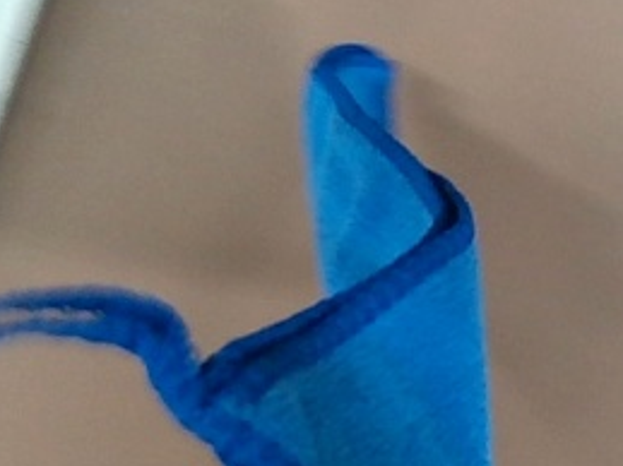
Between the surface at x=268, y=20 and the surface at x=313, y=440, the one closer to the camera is the surface at x=313, y=440.
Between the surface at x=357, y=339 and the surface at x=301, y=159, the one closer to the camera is the surface at x=357, y=339.
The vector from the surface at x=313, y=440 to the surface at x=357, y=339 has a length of 16 millimetres.
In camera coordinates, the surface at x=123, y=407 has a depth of 501 millimetres.
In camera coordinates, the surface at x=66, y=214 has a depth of 473 millimetres.
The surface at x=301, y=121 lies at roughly 454 millimetres from the camera.
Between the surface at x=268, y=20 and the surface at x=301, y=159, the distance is 63 millimetres.
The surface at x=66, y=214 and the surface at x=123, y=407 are 103 millimetres apart.
